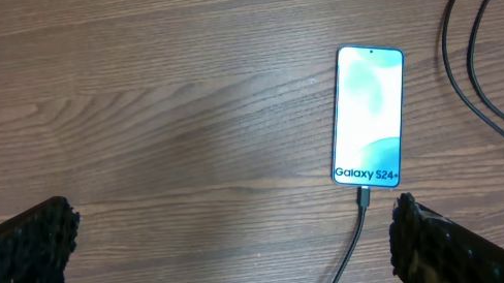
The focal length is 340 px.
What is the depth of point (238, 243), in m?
0.38
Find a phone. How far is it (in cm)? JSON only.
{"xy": [371, 65], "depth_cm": 38.6}
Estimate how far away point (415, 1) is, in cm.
40.1
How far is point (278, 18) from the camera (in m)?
0.40
